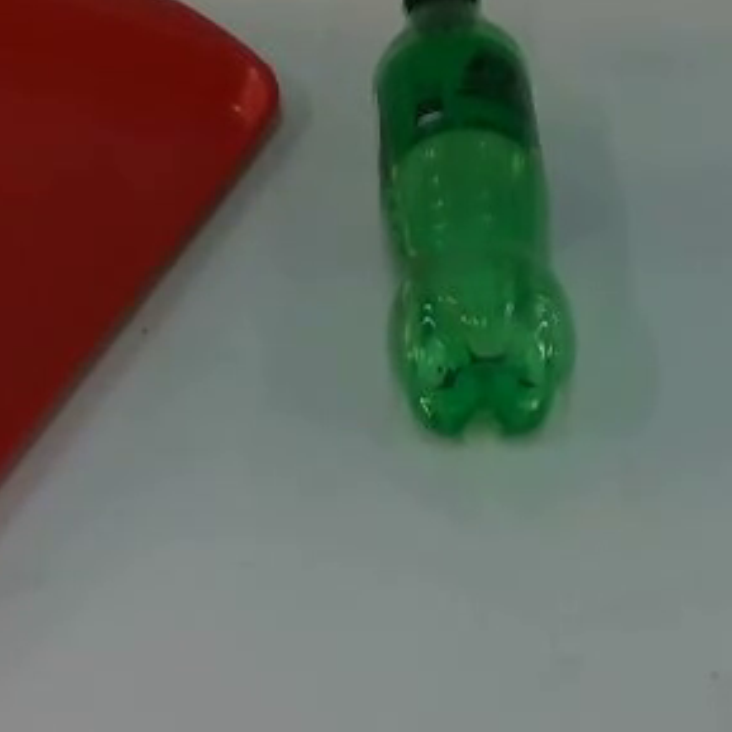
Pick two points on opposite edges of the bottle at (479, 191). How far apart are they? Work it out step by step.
True size ~ 5.6 cm
Edge pixels: (384, 199), (546, 187)
Size in the image = sqrt((546 - 384)**2 + (199 - 187)**2) = 162 px
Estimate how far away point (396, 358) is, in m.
0.496
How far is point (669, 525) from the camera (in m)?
0.485
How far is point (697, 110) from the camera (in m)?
0.624
